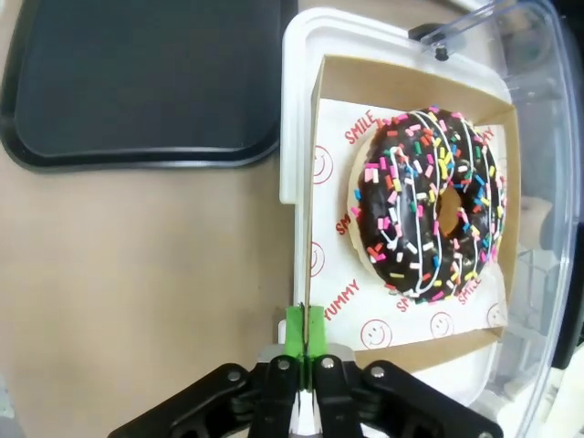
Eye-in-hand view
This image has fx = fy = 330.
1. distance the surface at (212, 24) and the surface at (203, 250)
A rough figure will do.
7in.
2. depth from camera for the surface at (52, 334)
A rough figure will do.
9in.
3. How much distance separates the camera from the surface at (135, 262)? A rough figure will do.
9in.
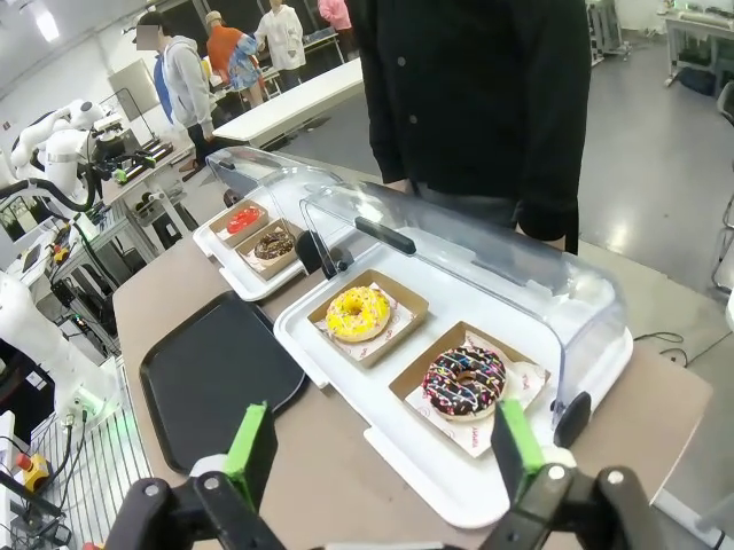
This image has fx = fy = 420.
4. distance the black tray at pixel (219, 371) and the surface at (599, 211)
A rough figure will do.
68in.
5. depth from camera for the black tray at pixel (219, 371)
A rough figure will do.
27in.
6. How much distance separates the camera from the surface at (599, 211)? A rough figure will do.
66in.
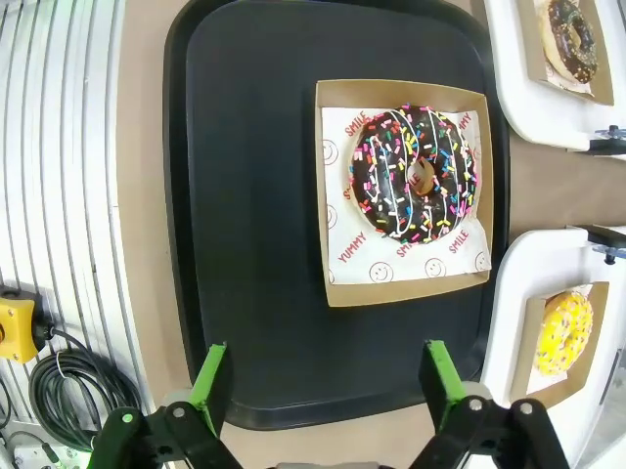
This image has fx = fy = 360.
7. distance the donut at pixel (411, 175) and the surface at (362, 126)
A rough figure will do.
2in.
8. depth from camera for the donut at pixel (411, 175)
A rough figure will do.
9in.
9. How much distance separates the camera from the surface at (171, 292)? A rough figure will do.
9in.
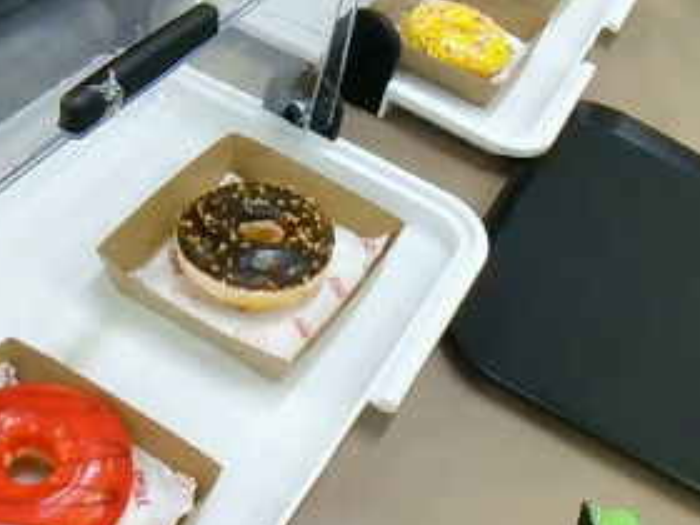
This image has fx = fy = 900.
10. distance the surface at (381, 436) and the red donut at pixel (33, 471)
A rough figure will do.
7in.
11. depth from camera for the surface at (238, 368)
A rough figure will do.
19in.
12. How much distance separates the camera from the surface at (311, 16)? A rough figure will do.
22in.
